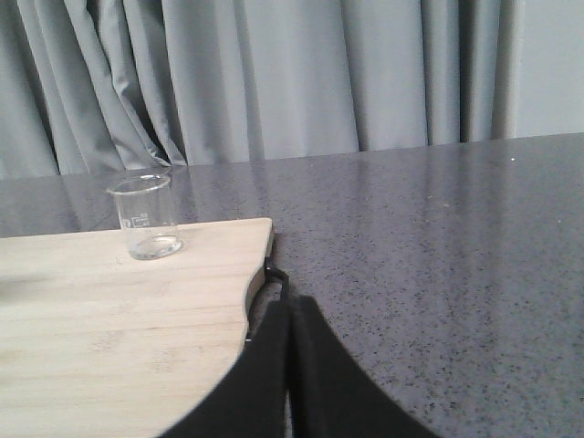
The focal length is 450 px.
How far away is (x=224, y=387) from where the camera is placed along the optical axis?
7.5cm

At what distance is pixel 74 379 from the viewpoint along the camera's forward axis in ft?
0.80

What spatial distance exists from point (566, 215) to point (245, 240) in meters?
0.30

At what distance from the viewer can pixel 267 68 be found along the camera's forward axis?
28.84 inches

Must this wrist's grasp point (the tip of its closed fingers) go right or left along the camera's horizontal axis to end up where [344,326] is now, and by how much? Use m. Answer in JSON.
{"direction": "right", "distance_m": 0.031}

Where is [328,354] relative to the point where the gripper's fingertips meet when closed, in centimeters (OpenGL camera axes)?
(0.6, 0.4, 3.1)

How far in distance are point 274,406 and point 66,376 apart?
0.22 metres

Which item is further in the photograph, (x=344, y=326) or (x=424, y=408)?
(x=344, y=326)

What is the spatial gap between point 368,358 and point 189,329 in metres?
0.11

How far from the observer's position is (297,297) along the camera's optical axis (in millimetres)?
330

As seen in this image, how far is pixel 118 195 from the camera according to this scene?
36.2 cm

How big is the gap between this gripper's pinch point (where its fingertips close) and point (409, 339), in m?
0.18

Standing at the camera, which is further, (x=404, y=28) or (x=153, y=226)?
(x=404, y=28)

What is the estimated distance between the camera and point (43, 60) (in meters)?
0.72

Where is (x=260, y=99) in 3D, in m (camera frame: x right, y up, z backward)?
(-0.058, 0.185, -0.753)

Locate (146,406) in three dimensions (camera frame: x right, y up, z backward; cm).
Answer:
(-7.2, -9.5, -21.8)

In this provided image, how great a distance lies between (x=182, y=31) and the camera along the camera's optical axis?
0.69 m

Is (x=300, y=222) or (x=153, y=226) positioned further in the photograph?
(x=300, y=222)

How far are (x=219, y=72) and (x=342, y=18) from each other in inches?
8.46

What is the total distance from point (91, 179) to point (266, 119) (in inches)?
12.09

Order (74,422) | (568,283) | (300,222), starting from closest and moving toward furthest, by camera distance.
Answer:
(74,422), (568,283), (300,222)

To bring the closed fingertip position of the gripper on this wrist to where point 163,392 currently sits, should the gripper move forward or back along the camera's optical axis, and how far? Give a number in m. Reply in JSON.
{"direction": "forward", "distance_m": 0.108}

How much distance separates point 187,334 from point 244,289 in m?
0.06

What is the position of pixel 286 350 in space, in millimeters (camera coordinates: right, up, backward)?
(-2, -28, -88)

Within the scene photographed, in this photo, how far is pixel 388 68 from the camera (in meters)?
0.70

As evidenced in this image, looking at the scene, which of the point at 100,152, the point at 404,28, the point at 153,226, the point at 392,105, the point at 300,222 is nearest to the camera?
the point at 153,226

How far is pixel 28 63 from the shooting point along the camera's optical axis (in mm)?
752
